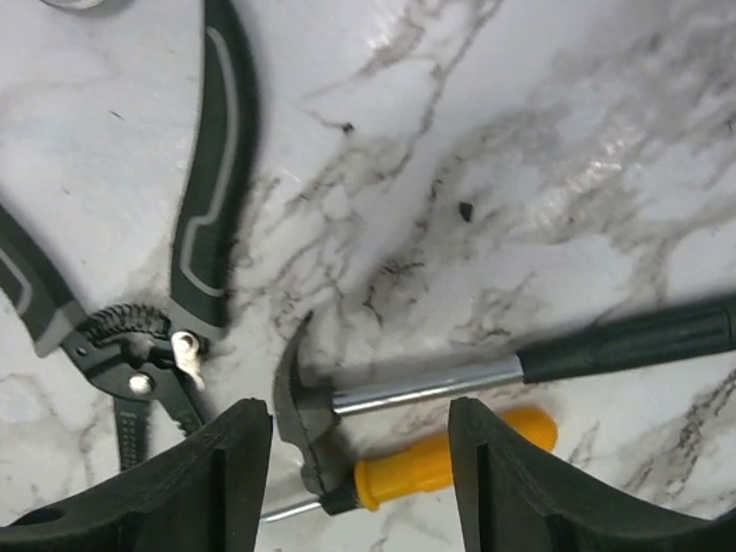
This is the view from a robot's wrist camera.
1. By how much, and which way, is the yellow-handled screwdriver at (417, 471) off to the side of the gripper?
0.019m to the right
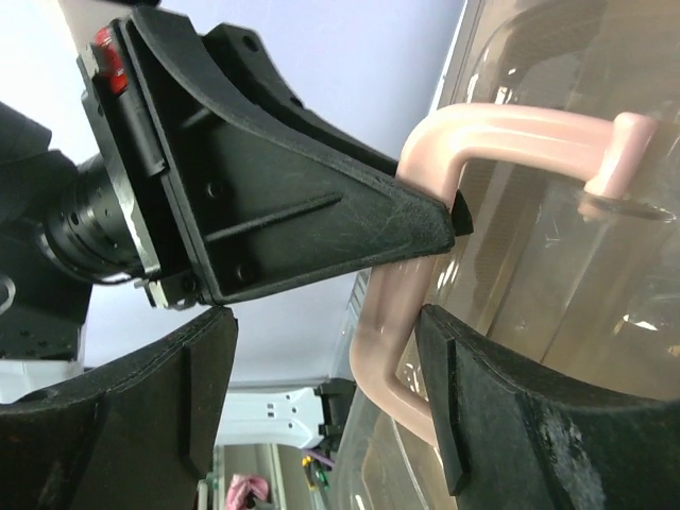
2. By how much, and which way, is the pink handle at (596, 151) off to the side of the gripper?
0.071m to the right
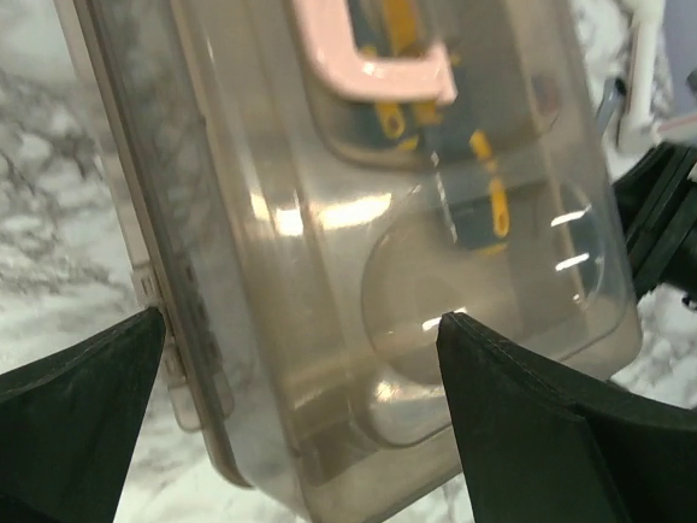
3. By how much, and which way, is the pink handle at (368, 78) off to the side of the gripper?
0.023m to the right
